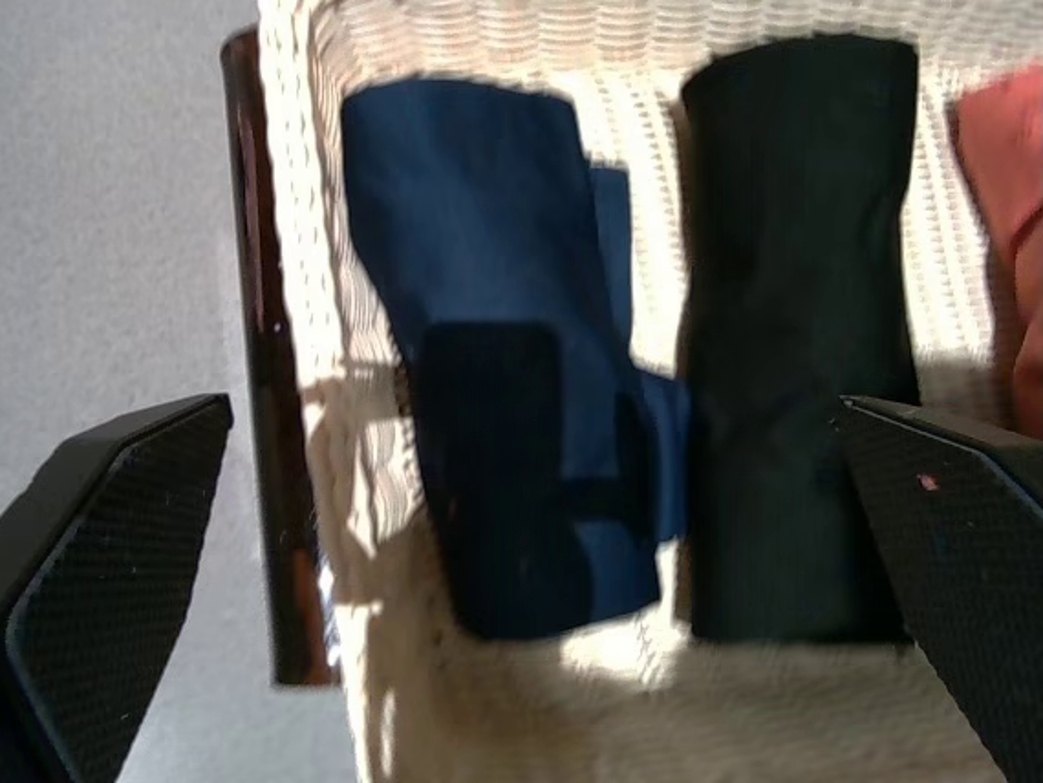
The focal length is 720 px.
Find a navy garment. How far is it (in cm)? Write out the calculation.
Location: (494, 381)
Edge pixels: (454, 81), (603, 620)
Apparent size = √((603 - 454)² + (620 - 81)²) = 559 px
Actual size ≈ 20.2 cm
Depth = focal length × actual size / apparent size = 720 × 20.2 / 559 = 26.0 cm
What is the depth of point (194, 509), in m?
0.100
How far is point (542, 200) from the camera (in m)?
0.272
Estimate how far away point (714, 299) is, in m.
0.300
